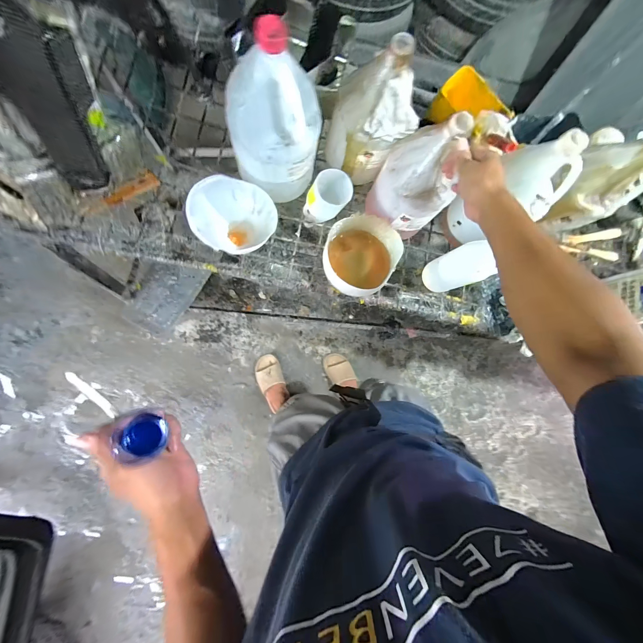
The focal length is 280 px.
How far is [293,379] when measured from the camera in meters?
1.398

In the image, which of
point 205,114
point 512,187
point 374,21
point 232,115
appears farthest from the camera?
point 374,21

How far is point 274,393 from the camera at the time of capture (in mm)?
1330

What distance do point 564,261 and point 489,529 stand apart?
0.281 meters

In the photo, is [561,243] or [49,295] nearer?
[561,243]

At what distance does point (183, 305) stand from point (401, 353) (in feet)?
3.555

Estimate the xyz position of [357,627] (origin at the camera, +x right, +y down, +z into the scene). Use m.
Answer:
(0.025, 0.217, 0.197)

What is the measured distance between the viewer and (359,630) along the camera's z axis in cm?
19.4

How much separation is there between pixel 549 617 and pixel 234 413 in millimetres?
1361

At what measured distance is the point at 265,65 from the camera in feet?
1.356

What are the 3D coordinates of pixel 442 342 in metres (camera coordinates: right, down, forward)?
(0.658, 0.116, 1.504)

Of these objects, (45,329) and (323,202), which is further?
(45,329)

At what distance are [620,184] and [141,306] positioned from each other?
1512 mm

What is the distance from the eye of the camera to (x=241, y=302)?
1426 mm

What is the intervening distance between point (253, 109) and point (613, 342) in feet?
1.860

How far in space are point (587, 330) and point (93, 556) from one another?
75.98 inches

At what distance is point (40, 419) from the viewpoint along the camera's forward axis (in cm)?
123.9

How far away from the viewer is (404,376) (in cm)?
146.6

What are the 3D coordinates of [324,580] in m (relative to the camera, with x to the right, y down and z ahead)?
(0.002, 0.224, 0.240)

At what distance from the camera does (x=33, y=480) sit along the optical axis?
1326mm

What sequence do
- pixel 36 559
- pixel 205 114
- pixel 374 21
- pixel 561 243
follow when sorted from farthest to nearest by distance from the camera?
pixel 374 21, pixel 36 559, pixel 561 243, pixel 205 114

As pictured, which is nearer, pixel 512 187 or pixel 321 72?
pixel 512 187

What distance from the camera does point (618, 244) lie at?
835 mm
